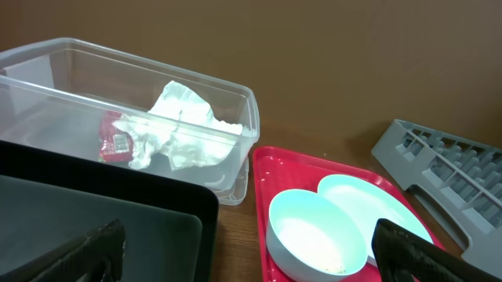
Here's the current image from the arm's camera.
| measured depth of the bowl at column 316, row 244 | 32.7 centimeters |
| pre-approach TCP alignment for the bowl at column 316, row 244 | 8.5 centimeters to the right, 19.1 centimeters down |
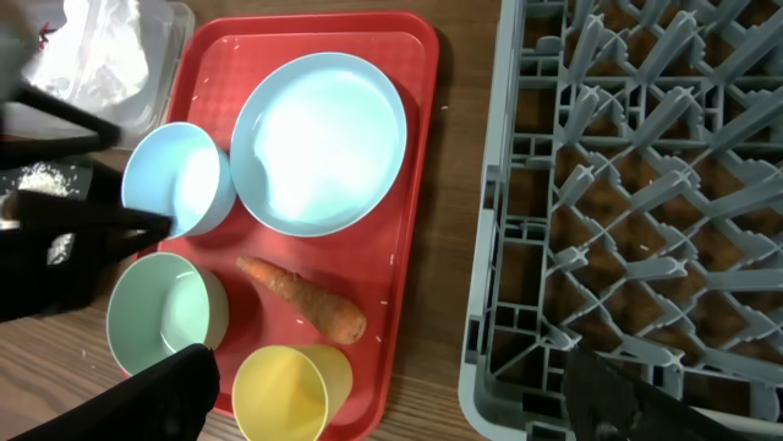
| measured depth of the carrot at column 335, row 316 | 32.8 centimeters |
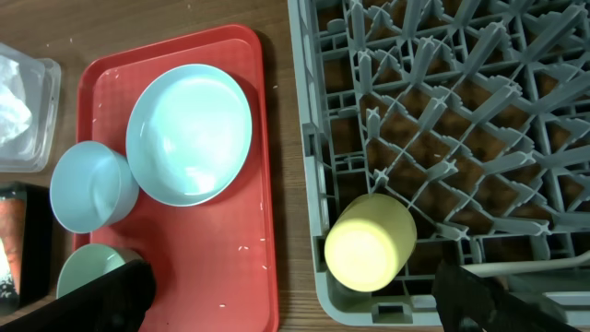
| measured depth of the white-blue bowl at column 189, row 128 | 40.1 centimeters |
